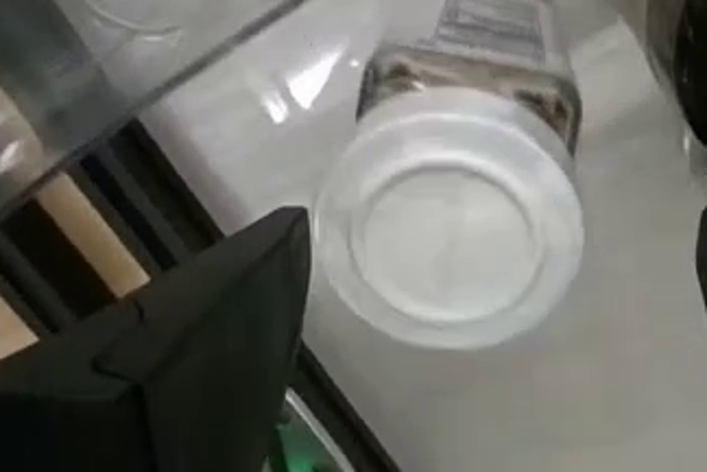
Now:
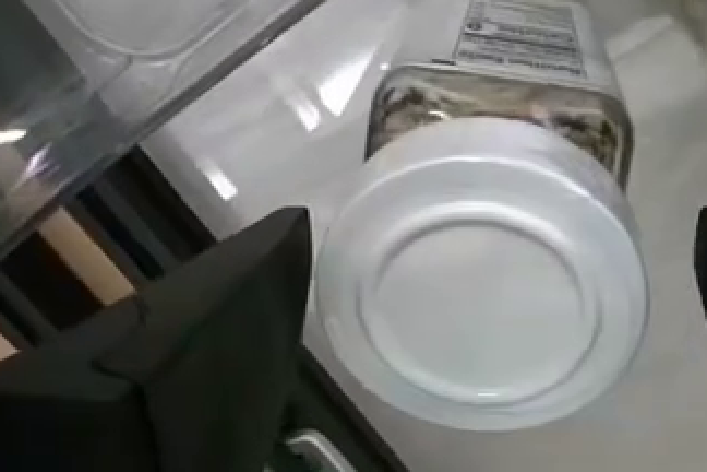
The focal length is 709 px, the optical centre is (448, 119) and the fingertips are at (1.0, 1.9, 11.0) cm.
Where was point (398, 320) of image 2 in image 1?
[383, 251]
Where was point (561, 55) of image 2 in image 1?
[525, 43]
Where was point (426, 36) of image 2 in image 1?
[410, 21]
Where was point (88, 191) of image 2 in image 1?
[90, 159]
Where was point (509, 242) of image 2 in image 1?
[475, 184]
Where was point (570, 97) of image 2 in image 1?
[531, 77]
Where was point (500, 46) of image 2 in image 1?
[473, 34]
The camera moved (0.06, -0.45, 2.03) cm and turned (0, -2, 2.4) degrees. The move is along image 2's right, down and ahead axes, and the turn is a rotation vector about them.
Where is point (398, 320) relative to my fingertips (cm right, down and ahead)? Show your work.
Match in image 1: (383, 251)
Lens distortion: small
Without the rotation = (383, 251) rotated by (0, 2, -2.4) degrees = (413, 253)
Disparity in y = 253 - 320 = -67 px
Pixels from centre = 253 - 119 = 134 px
Depth = (focal length * move down - pixels from centre * move ahead) / disparity = (709 * (-0.45) - 134 * 2.03) / (-67) = (-319.05 - 272.02) / (-67) = -591.07 / (-67) = 8.8 cm
Right of the camera = (x - centre x) * depth / focal length = (398 - 448) * 8.8 / 709 = -0.6 cm
Down from the camera = (y - centre y) * depth / focal length = (320 - 119) * 8.8 / 709 = 2.5 cm
From the fingertips = (right, down, depth) - fingertips = (-0.6, 2.5, 8.8) - (1.0, 1.9, 11.0) = (-1.6, 0.6, -2.2) cm
Would closing now pinch that exact spot? yes
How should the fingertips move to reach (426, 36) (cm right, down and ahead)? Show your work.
Match in image 1: (410, 21)
Lens distortion: small, but the shift is too small to rely on once the turn is undone
Estimated depth: about 13.1 cm
Right of the camera = (x - centre x) * depth / focal length = (426 - 448) * 13.1 / 709 = -0.4 cm
Down from the camera = (y - centre y) * depth / focal length = (36 - 119) * 13.1 / 709 = -1.5 cm
From the fingertips = (right, down, depth) - fingertips = (-0.4, -1.5, 13.1) - (1.0, 1.9, 11.0) = (-1.4, -3.4, 2.1) cm
Would closing now pinch that exact spot? no
